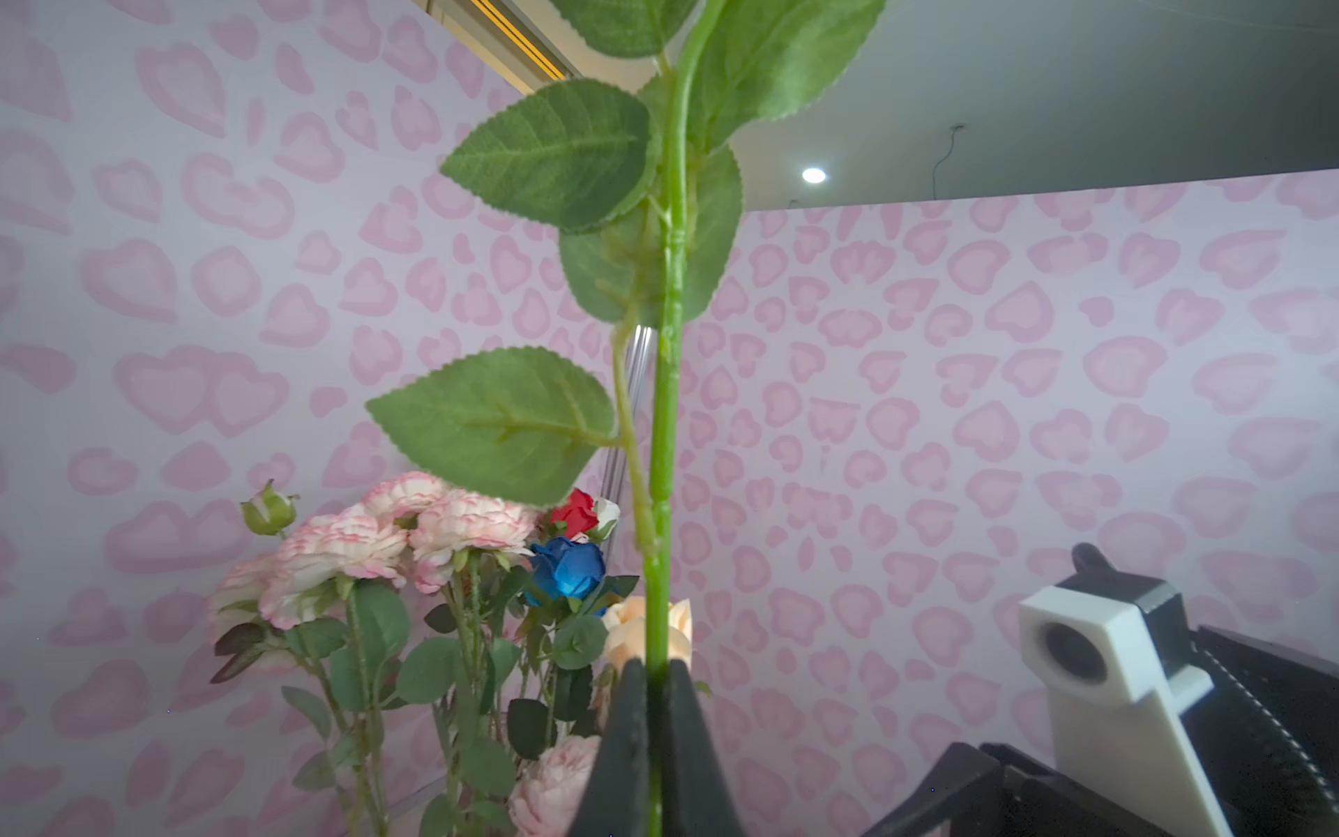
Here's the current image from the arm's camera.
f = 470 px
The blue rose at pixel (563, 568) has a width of 52 mm.
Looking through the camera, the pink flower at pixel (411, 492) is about 323 mm away.
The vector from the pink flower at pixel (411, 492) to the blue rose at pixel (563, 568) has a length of 115 mm.
